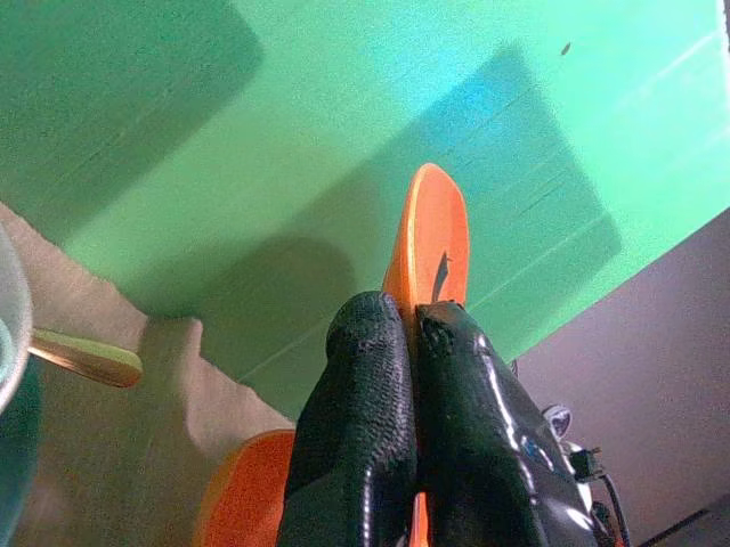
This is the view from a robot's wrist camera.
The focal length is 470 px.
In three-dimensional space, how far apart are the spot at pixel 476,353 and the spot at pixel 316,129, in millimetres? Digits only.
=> 258
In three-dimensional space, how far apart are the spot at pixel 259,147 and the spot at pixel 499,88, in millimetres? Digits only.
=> 170
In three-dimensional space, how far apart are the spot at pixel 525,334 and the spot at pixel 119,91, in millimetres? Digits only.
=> 384
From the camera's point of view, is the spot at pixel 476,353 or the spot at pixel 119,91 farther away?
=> spot at pixel 119,91
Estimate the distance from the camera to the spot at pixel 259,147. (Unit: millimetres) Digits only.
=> 296
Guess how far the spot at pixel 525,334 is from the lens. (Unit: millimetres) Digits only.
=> 450
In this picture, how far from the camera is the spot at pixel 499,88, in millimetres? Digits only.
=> 323
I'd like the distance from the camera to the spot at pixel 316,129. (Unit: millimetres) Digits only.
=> 301
